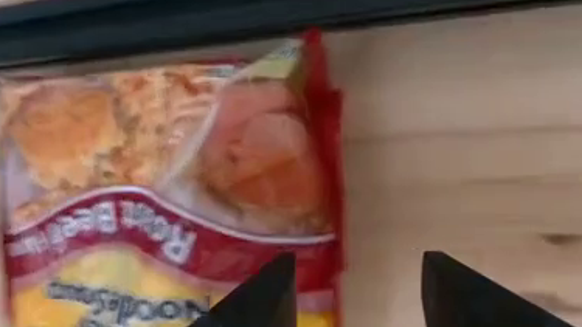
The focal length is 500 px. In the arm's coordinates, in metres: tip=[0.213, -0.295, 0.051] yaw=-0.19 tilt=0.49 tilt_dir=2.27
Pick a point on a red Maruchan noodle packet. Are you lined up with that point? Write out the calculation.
Red Maruchan noodle packet: at (171, 160)
Where the gripper would land: (418, 232)
Error right in the picture ≈ -0.065 m
Error up in the picture ≈ 0.023 m
Picture right, in the arm's axes = (cos(yaw), sin(yaw)) = (cos(-0.19), sin(-0.19)) = (0.982, -0.189)
Picture up, in the arm's axes = (-sin(yaw), cos(yaw)) = (0.189, 0.982)
Move = error right × picture right + error up × picture up = -0.065 × (0.982, -0.189) + 0.023 × (0.189, 0.982) = (-0.059, 0.035) m
Goal = tip + move = (0.213, -0.295) + (-0.059, 0.035) = (0.154, -0.260) m
Length of the move = √((-0.059)² + 0.035²) = 0.069 m
Lined up (within 0.02 m)? 0.069 ≥ 0.02, so no
